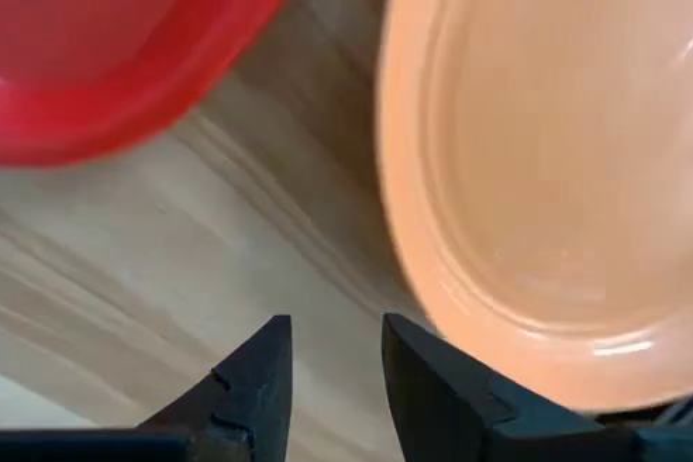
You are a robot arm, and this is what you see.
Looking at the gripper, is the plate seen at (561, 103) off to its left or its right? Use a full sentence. Aligning the TCP with the plate seen at (561, 103) requires a shift to the right.
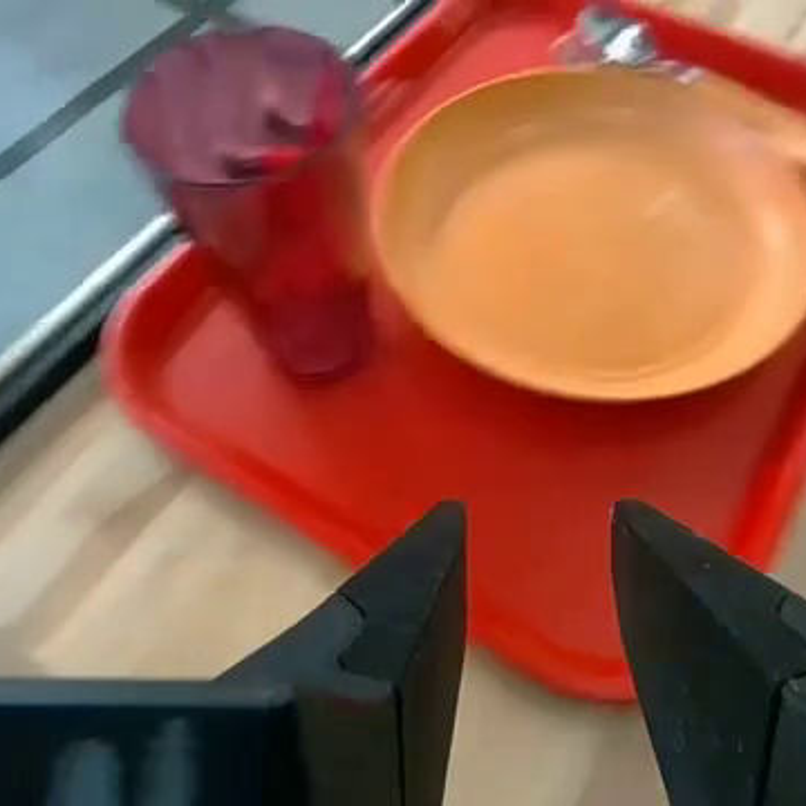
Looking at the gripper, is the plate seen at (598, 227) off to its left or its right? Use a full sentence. Aligning the TCP with the plate seen at (598, 227) requires a shift to the right.
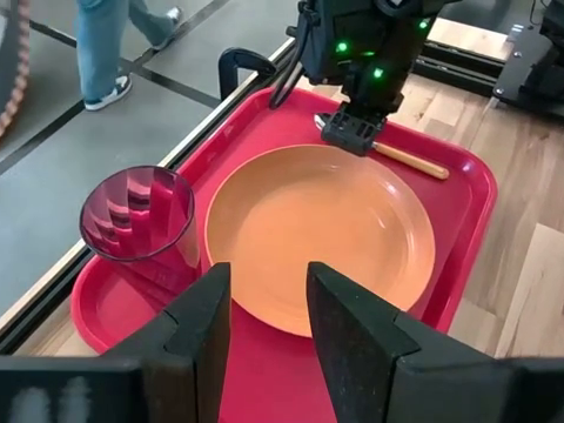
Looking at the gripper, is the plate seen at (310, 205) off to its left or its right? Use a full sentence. Aligning the TCP with the plate seen at (310, 205) requires a shift to the right.
